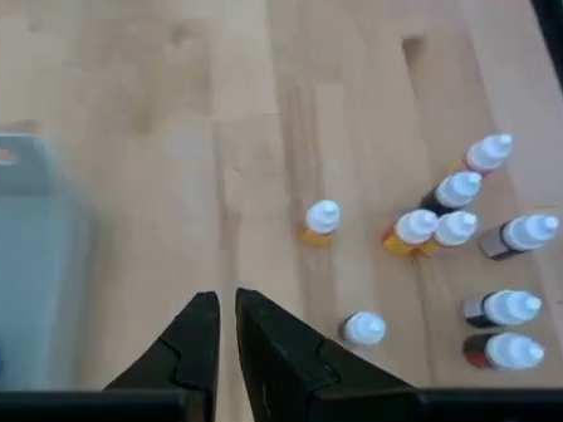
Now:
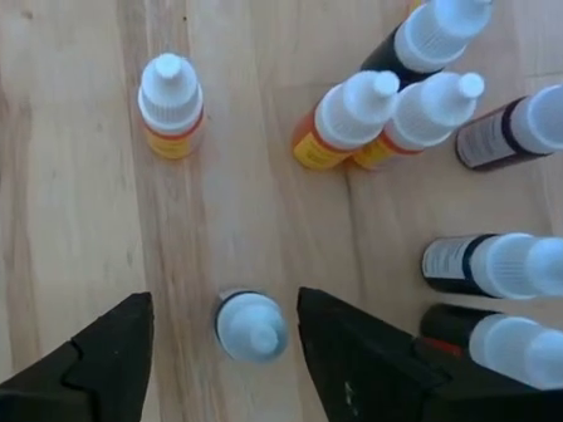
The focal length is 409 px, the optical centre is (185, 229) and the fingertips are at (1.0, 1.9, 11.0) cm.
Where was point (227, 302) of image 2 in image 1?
[347, 322]
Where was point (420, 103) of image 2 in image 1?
[447, 225]
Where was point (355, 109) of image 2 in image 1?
[414, 226]
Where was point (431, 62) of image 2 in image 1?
[455, 204]
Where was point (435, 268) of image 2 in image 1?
[469, 311]
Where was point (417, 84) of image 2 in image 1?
[446, 216]
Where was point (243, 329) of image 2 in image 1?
[357, 335]
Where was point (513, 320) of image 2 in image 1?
[504, 336]
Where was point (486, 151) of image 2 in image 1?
[495, 248]
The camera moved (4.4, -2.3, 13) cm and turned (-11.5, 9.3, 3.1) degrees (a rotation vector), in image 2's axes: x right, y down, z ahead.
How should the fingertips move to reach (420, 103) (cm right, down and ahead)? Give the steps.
In image 1: (447, 225)
Lens distortion: small
With the camera's turn undone = (447, 225) rotated by (11.5, -9.3, -3.1) degrees = (364, 134)
Parallax in x = 364 - 420 = -56 px
Pixels from centre = 364 - 185 = 179 px
Depth = (focal length × move right - pixels from centre × move ahead) / parallax = (409 × 4.4 - 179 × 13) / (-56) = (1799.6 - 2327) / (-56) = -527.4 / (-56) = 9.4 cm
Right of the camera = (x - centre x) × depth / focal length = (420 - 185) × 9.4 / 409 = 5.4 cm
Down from the camera = (y - centre y) × depth / focal length = (103 - 229) × 9.4 / 409 = -2.9 cm
From the fingertips = (right, down, depth) - fingertips = (5.4, -2.9, 9.4) - (1.0, 1.9, 11.0) = (4.4, -4.8, -1.6) cm
Would closing now pinch that exact spot? no
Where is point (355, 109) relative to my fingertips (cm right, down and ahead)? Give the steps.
In image 1: (414, 226)
Lens distortion: small
With the camera's turn undone = (414, 226) rotated by (11.5, -9.3, -3.1) degrees = (335, 136)
Parallax in y = 136 - 109 = 27 px
Pixels from centre = 136 - 229 = -93 px
Depth = (focal length × move down - pixels from centre × move ahead) / parallax = (409 × (-2.3) - (-93) × 13) / 27 = (-940.7 - (-1209)) / 27 = 268.3 / 27 = 9.9 cm
Right of the camera = (x - centre x) × depth / focal length = (355 - 185) × 9.9 / 409 = 4.1 cm
Down from the camera = (y - centre y) × depth / focal length = (109 - 229) × 9.9 / 409 = -2.9 cm
From the fingertips = (right, down, depth) - fingertips = (4.1, -2.9, 9.9) - (1.0, 1.9, 11.0) = (3.1, -4.8, -1.1) cm
Would closing now pinch that exact spot? no
